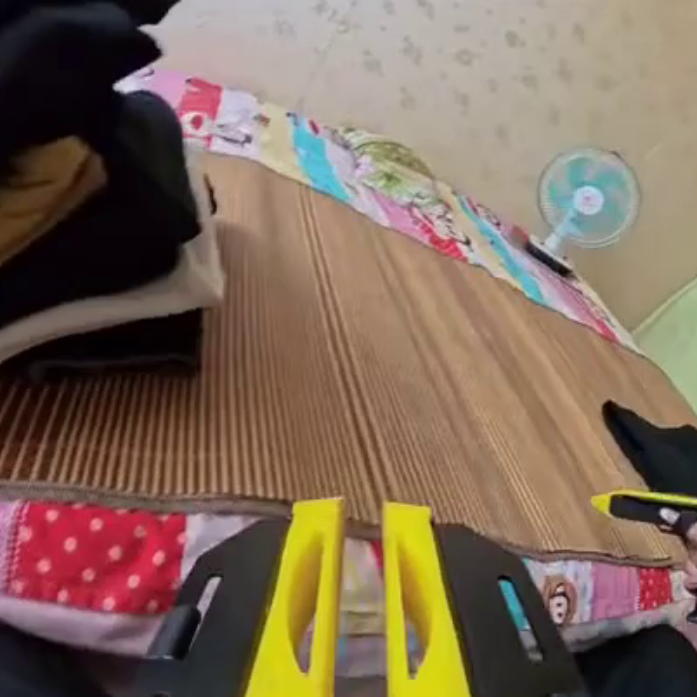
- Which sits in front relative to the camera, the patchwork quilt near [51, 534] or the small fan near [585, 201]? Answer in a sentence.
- Of the patchwork quilt near [51, 534] and the small fan near [585, 201], the one in front from the camera's view is the patchwork quilt.
